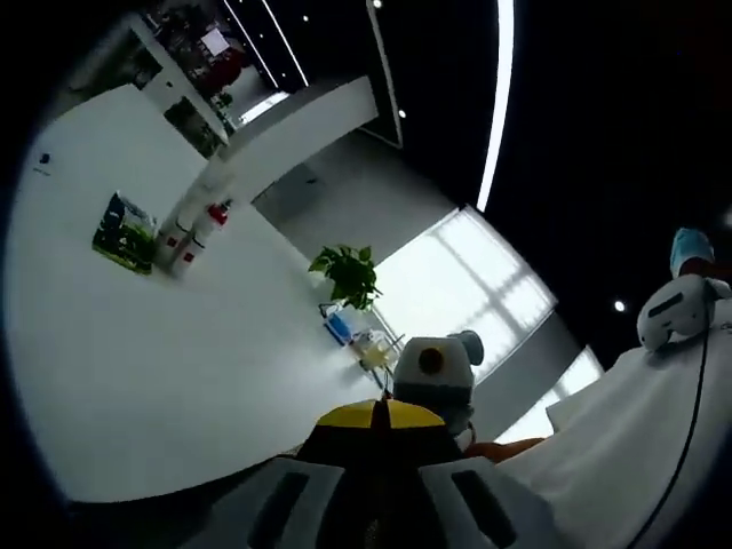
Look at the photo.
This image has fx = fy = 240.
> For this image, determine the depth of pixel <522, 256>. Give it in metres. Return JSON.
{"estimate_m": 2.47}
> Determine whether pixel <315, 415> is positioned at a distance of less than 0.87m from the camera. Return JSON.
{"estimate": true}
> camera to pixel <240, 447> distance pls
Give it in metres. Return JSON.
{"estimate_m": 0.21}
> Is pixel <405, 165> further back in the scene than pixel <559, 316>? Return JSON.
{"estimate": true}
> How far from the camera would you say pixel <198, 209> is? Give it in metres. Return JSON.
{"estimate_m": 0.28}
> Estimate the distance from the camera to pixel <482, 219>. Give it in metres. Return JSON.
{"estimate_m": 2.70}
